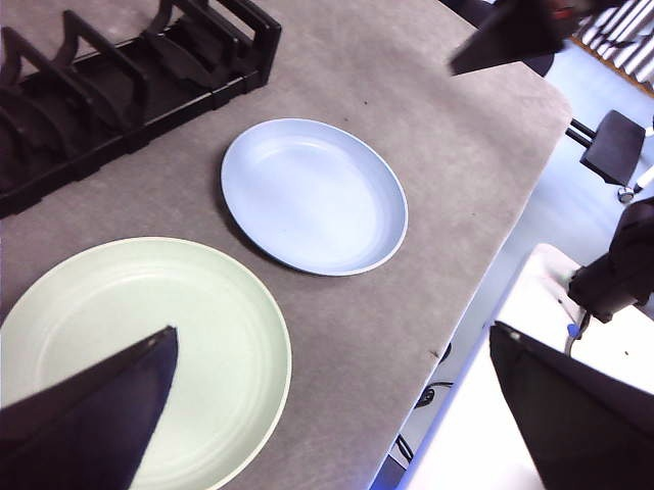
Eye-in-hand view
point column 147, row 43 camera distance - 509 mm.
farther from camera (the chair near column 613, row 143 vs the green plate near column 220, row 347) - The chair.
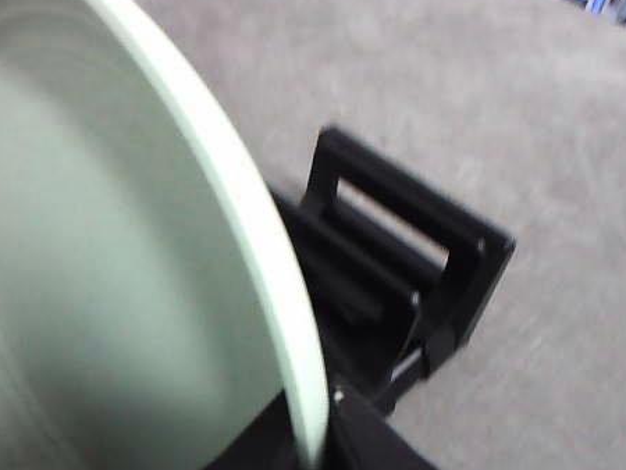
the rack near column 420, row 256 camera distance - 323 mm.
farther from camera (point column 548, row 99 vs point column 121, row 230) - Point column 548, row 99.
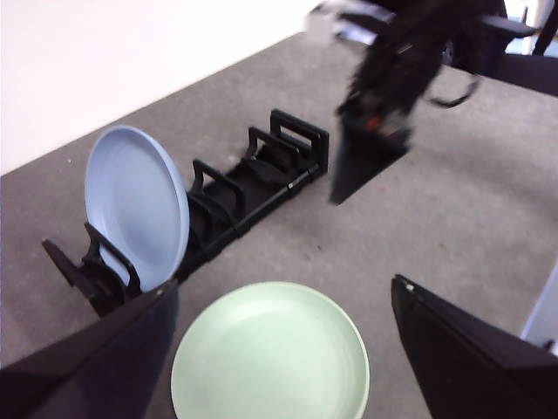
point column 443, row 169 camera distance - 654 mm.
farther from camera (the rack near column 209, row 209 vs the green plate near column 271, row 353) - The rack.
